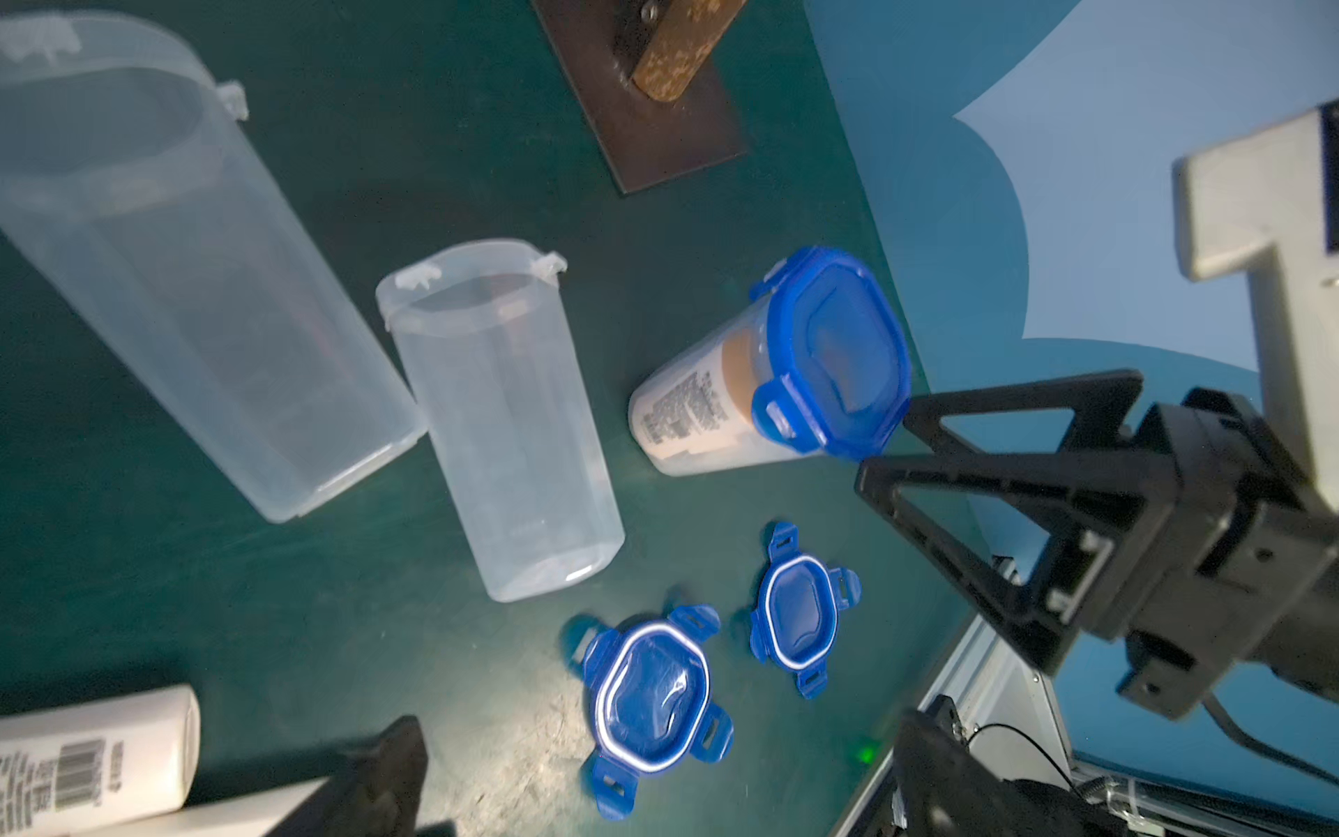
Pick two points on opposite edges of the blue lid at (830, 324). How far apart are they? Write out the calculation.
Physical size ≈ 8.3 cm
Edges: (829, 248), (832, 454)
Size in pixels = sqrt((832 - 829)^2 + (454 - 248)^2) = 206 px
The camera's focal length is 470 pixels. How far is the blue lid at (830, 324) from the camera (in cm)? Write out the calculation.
Distance from the camera = focal length * physical size / size in pixels = 470 * 8.3 / 206 = 18.9 cm
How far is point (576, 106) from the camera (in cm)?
30.3
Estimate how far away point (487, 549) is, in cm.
21.2
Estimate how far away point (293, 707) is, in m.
0.203
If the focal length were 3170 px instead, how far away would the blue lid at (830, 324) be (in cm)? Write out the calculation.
Distance from the camera = focal length * physical size / size in pixels = 3170 * 8.3 / 206 = 127.7 cm
